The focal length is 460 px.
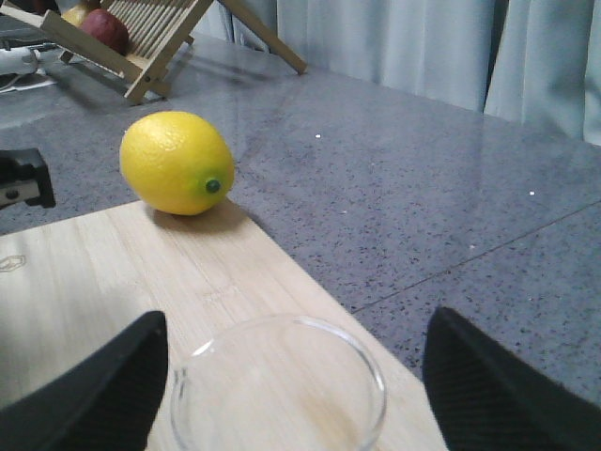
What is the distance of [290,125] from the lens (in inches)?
20.88

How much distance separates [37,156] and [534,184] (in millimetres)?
346

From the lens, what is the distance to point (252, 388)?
0.598 feet

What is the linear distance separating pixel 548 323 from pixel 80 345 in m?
0.22

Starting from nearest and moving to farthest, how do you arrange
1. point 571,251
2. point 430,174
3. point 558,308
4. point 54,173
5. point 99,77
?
point 558,308, point 571,251, point 430,174, point 54,173, point 99,77

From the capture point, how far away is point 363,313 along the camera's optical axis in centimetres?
24.4

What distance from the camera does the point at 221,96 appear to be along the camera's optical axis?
0.66 m

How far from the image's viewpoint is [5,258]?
0.883 feet

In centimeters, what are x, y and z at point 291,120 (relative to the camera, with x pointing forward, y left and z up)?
(54.8, 1.5, 11.3)

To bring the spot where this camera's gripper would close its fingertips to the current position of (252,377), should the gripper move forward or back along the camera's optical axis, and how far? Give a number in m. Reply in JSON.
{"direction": "forward", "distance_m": 0.069}

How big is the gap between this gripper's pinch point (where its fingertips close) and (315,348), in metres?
0.09

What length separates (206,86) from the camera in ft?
2.34

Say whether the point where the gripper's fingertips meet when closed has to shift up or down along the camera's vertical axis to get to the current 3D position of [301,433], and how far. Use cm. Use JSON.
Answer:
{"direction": "down", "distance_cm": 4.5}

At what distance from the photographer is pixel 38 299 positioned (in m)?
0.23

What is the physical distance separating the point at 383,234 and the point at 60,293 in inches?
7.74

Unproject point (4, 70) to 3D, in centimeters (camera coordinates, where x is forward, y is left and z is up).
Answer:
(73.5, 47.6, 22.9)

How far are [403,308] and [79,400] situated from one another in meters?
0.19

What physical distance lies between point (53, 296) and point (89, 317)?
0.099 ft

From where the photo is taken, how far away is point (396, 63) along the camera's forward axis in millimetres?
654

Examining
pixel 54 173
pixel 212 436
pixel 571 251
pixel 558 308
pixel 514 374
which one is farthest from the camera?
pixel 54 173

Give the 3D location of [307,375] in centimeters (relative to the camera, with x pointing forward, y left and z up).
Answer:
(18.6, -0.1, -6.5)

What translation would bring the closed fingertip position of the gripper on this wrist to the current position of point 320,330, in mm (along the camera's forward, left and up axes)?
(92, -7, -20)

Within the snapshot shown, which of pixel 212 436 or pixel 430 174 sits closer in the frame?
pixel 212 436

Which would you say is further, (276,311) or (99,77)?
(99,77)

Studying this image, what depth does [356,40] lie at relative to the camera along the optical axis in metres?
0.70

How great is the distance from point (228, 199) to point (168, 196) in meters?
0.06

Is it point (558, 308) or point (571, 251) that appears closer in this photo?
point (558, 308)
